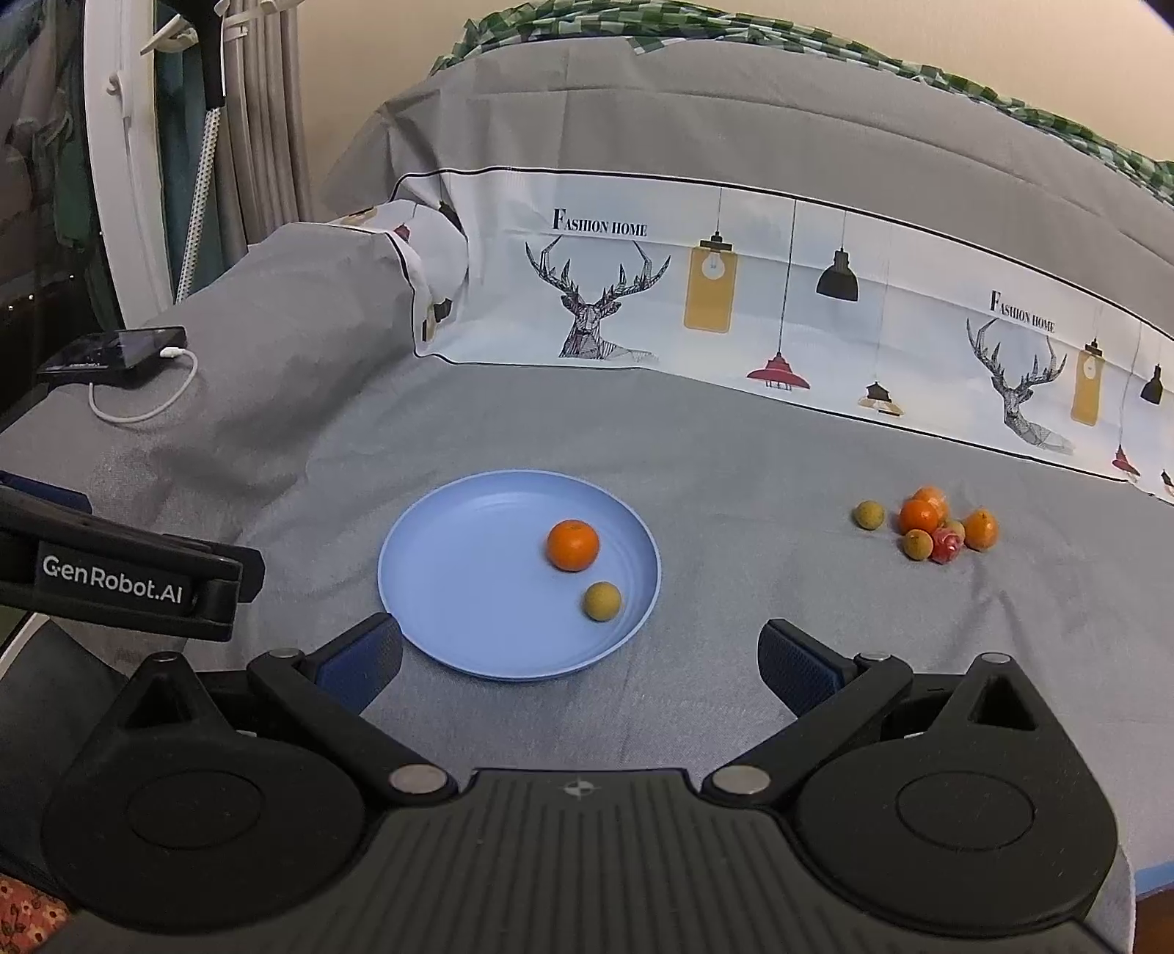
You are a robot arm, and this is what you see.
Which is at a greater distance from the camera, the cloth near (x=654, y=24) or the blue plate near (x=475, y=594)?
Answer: cloth
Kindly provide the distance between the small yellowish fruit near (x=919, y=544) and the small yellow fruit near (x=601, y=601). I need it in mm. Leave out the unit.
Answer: 289
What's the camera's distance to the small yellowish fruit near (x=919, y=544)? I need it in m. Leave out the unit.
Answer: 0.418
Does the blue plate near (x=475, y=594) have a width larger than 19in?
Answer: nope
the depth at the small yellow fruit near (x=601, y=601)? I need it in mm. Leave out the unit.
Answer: 365
